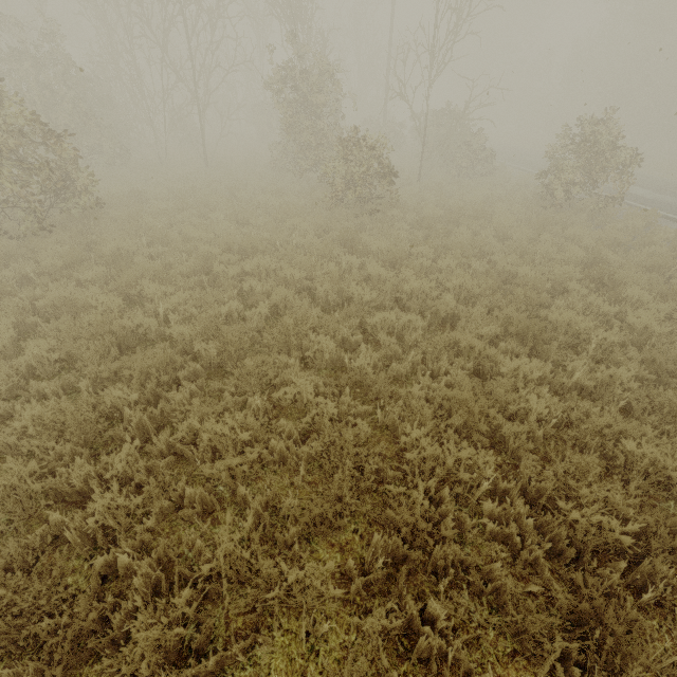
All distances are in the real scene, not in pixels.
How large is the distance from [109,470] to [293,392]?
7.19 ft

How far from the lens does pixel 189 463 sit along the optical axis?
3.98 m

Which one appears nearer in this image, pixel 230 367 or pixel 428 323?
pixel 230 367

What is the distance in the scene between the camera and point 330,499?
11.2 ft

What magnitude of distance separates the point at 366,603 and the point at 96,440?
3505 mm

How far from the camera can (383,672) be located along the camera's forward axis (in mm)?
2578

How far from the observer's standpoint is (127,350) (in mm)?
5676

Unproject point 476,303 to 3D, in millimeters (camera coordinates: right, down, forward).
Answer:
(2855, -733, 7000)

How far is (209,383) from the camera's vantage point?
201 inches

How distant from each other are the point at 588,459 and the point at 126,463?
4947 mm

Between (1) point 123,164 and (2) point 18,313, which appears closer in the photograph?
(2) point 18,313

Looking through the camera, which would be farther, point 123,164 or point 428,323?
point 123,164

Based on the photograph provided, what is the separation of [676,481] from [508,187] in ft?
49.4

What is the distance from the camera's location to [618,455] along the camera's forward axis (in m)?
3.93

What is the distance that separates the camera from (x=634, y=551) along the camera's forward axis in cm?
315

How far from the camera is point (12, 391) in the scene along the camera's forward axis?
4703 millimetres

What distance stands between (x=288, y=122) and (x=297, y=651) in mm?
14795

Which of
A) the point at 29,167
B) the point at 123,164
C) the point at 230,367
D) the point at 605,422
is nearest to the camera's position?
the point at 605,422

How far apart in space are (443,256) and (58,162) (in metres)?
10.6

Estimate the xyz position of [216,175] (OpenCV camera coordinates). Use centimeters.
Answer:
(-557, -746, 1545)

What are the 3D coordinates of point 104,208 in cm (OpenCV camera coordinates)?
(-786, -435, 1135)

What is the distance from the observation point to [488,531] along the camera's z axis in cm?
332

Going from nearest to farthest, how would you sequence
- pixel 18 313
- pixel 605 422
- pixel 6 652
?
pixel 6 652 < pixel 605 422 < pixel 18 313
